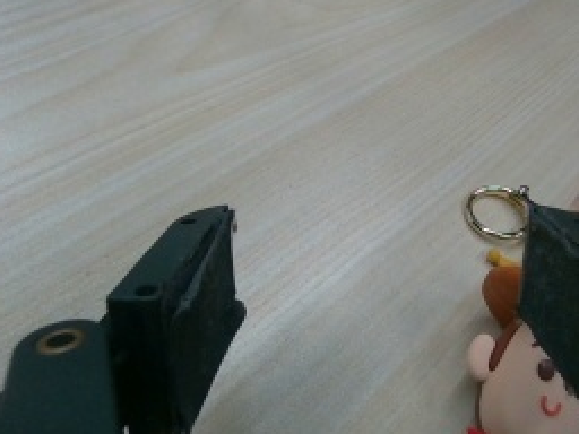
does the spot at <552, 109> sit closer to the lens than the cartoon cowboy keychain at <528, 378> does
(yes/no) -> No
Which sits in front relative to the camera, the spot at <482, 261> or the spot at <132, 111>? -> The spot at <482, 261>
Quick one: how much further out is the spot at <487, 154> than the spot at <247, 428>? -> 2.4 inches
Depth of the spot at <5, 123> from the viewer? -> 6.5 inches
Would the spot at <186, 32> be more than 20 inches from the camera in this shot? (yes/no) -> No
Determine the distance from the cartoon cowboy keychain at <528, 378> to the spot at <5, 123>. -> 6.7 inches
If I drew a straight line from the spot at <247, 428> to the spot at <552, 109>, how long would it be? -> 6.9 inches
